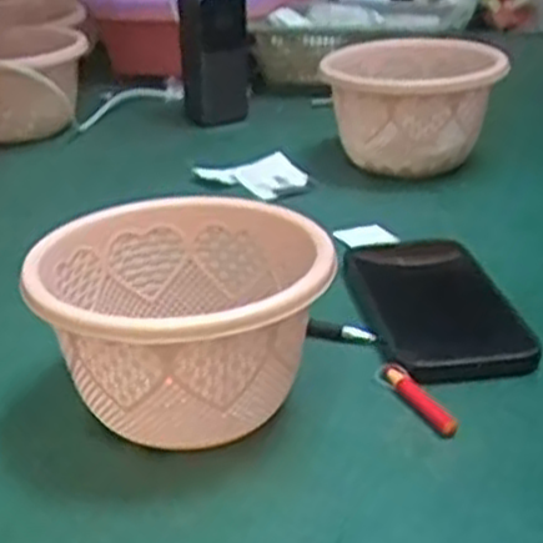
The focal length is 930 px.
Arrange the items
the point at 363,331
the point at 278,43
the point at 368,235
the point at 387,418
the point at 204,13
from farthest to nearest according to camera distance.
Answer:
the point at 278,43 > the point at 204,13 > the point at 368,235 > the point at 363,331 > the point at 387,418

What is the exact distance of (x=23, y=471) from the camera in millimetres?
430

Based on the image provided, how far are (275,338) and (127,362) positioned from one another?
6.6 cm

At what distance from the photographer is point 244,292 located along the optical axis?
509mm

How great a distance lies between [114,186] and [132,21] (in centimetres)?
27.4

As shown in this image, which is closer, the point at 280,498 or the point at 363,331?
the point at 280,498

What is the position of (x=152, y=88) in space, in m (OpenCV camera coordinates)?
(-0.130, -0.201, 1.020)

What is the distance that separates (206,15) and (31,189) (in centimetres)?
22.1

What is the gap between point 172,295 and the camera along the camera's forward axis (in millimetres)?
515

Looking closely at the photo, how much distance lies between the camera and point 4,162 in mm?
817

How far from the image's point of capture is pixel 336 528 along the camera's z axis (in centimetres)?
38.8

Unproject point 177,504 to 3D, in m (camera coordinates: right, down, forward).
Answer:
(-0.042, 0.104, 0.406)

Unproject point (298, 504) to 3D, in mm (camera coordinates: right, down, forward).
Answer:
(12, 103, 404)

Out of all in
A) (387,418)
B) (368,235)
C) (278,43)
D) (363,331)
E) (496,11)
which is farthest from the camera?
(496,11)

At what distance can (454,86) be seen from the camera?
26.81 inches

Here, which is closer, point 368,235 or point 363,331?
point 363,331

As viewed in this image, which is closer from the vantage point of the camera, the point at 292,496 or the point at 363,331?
the point at 292,496

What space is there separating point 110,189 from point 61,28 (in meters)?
0.213

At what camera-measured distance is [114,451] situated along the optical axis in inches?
17.22

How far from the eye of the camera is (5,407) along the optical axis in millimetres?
477

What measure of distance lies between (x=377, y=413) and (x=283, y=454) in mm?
58

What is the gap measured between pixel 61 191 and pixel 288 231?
331mm

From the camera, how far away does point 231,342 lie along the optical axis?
39.8cm
